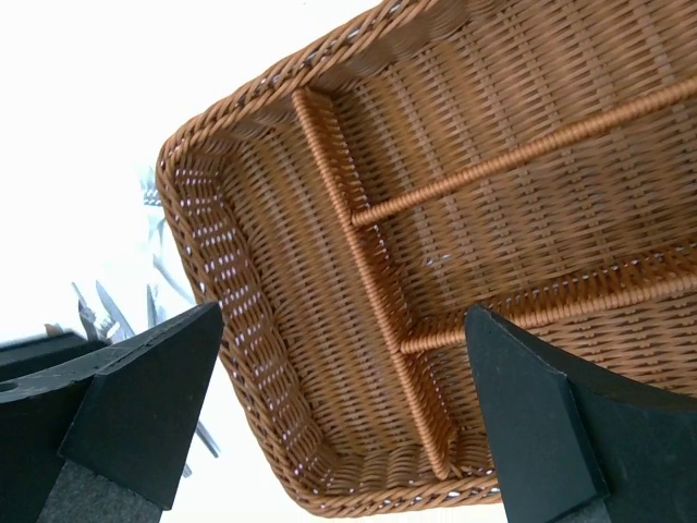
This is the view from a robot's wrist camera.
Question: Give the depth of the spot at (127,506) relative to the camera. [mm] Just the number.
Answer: 92

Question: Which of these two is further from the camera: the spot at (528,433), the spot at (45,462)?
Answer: spot at (528,433)

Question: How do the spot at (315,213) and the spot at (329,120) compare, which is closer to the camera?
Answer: spot at (329,120)

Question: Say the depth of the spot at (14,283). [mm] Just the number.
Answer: 470

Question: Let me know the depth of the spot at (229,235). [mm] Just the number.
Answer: 330

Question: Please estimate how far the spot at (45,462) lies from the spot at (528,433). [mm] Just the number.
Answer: 92

